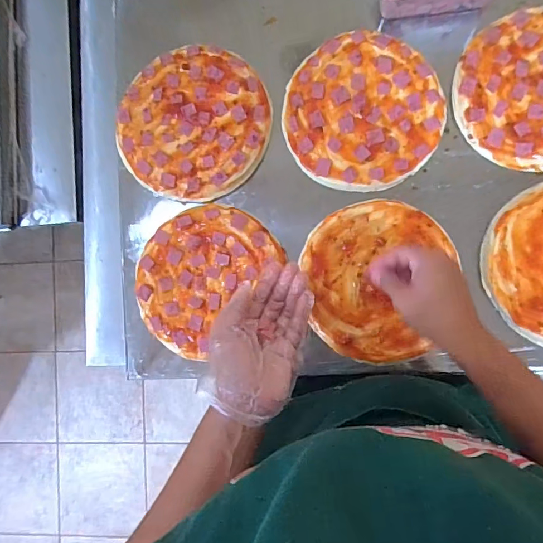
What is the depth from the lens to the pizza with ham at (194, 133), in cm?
55.6
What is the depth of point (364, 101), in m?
0.531
